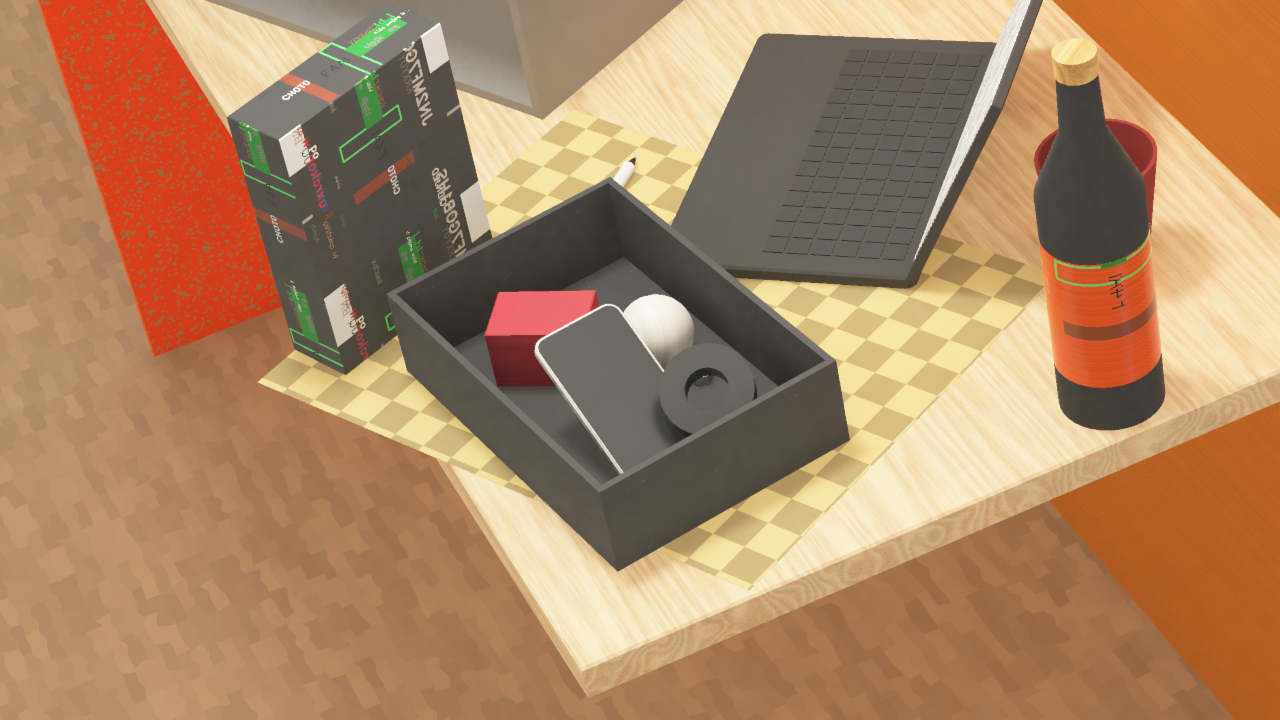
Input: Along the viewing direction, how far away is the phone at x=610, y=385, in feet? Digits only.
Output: 9
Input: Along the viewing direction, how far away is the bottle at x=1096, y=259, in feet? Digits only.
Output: 8
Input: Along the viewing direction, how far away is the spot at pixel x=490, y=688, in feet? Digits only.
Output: 13
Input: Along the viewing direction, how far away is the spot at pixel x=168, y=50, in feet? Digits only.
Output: 14
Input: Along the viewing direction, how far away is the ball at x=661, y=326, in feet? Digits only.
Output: 9
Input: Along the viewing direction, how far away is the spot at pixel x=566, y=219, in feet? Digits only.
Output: 9
